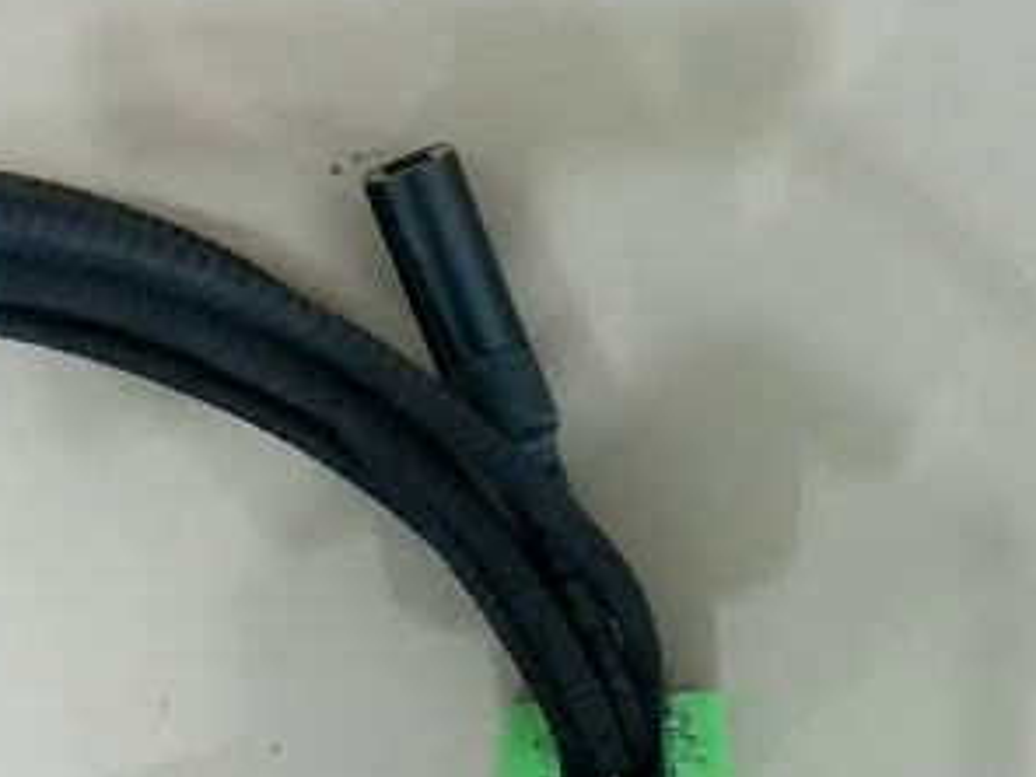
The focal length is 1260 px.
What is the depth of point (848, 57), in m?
0.134
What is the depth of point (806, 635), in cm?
15.8
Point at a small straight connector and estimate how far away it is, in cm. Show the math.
Position in the image: (418, 194)
Edges: (405, 159), (518, 446)
Span in pixels = √((518 − 405)² + (446 − 159)²) = 308 px
Actual span ≈ 3.3 cm
Distance = focal length × actual span ÷ span in pixels = 1260 × 3.3 ÷ 308 = 13.5 cm
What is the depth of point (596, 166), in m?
0.136
